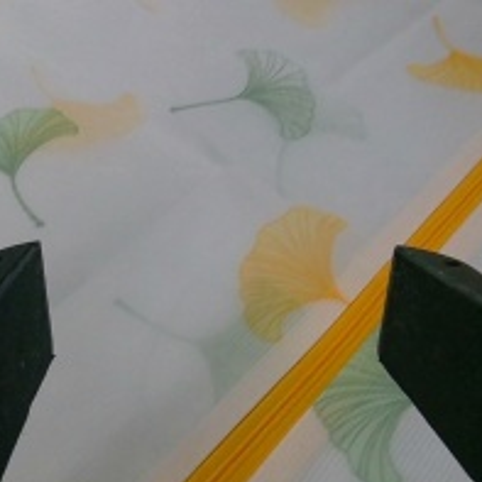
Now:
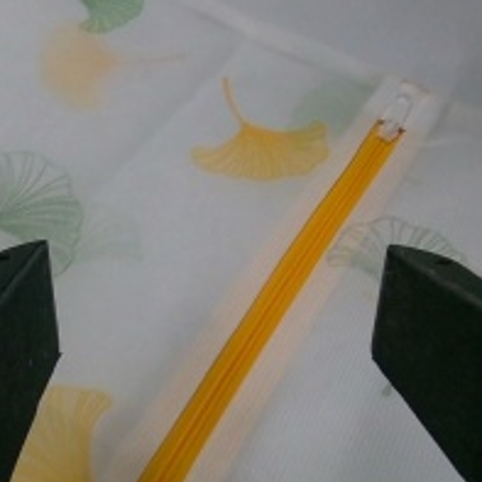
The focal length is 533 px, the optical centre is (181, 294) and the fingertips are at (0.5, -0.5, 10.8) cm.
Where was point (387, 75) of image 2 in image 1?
out of view
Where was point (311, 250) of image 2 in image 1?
out of view
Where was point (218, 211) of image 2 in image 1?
[432, 110]
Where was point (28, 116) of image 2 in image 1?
[269, 27]
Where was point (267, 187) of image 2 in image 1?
[477, 97]
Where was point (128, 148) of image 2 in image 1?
[353, 58]
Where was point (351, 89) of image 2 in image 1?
out of view
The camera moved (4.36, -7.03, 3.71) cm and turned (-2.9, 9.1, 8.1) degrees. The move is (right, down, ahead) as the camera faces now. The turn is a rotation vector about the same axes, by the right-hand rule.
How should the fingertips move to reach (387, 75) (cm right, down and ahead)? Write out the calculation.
In image 1: out of view, so can't triangulate
Estimated depth ≈ 23.9 cm
Right of the camera = (x - centre x) * depth / focal length = (387 - 181) * 23.9 / 533 = 9.2 cm
Down from the camera = (y - centre y) * depth / focal length = (75 - 294) * 23.9 / 533 = -9.8 cm
From the fingertips = (right, down, depth) - fingertips = (9.2, -9.8, 23.9) - (0.5, -0.5, 10.8) = (8.7, -9.3, 13.1) cm
Between the fingers? no
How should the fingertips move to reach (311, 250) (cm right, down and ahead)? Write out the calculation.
In image 1: out of view, so can't triangulate
Estimated depth ≈ 18.7 cm
Right of the camera = (x - centre x) * depth / focal length = (311 - 181) * 18.7 / 533 = 4.6 cm
Down from the camera = (y - centre y) * depth / focal length = (250 - 294) * 18.7 / 533 = -1.5 cm
From the fingertips = (right, down, depth) - fingertips = (4.6, -1.5, 18.7) - (0.5, -0.5, 10.8) = (4.1, -1.0, 7.9) cm
Between the fingers? no
